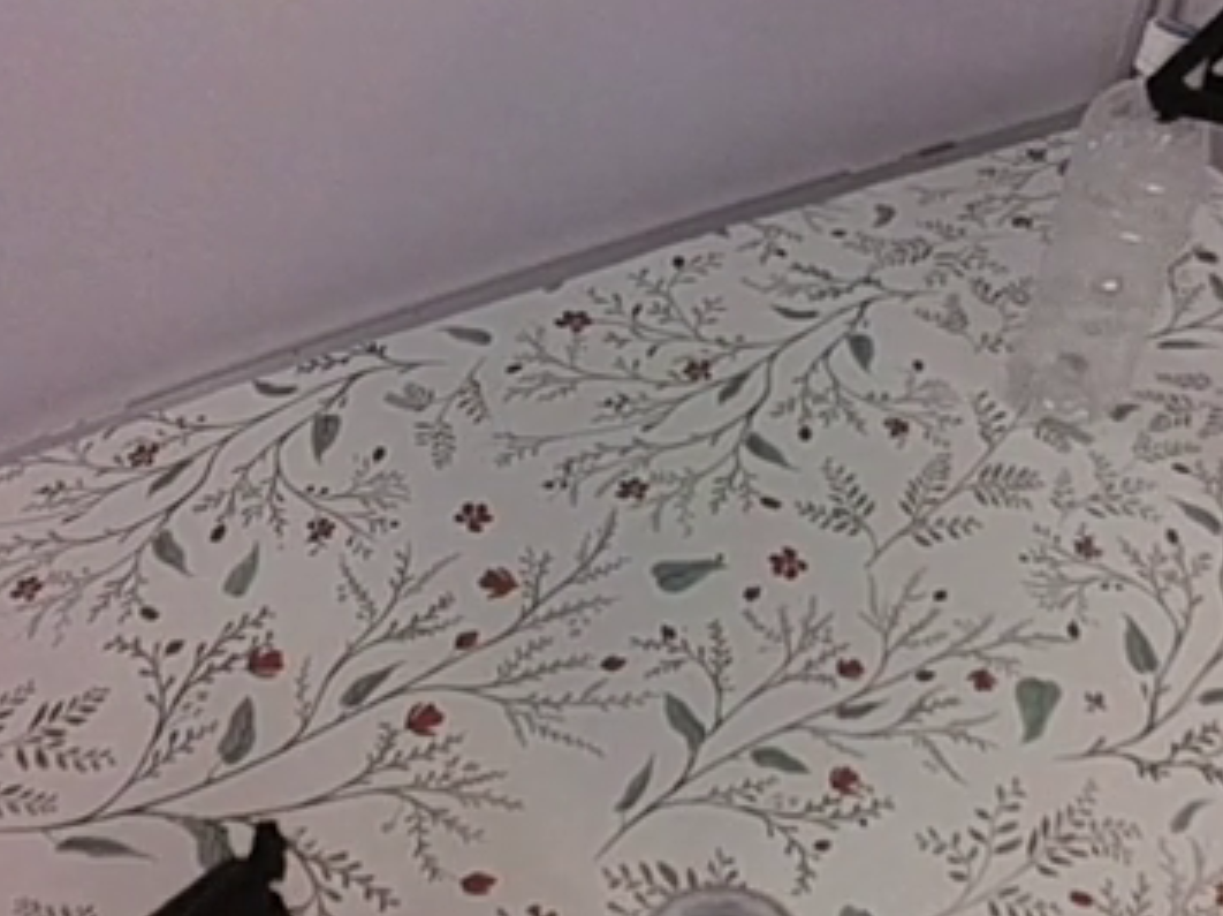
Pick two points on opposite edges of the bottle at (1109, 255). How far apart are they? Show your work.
Physical span ≈ 5.9 cm
Opposite edges: (1052, 239), (1169, 272)
Apparent span = sqrt((1169 - 1052)^2 + (272 - 239)^2) = 122 px
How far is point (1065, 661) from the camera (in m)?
0.486
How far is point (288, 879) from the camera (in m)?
0.371
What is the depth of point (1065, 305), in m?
0.578
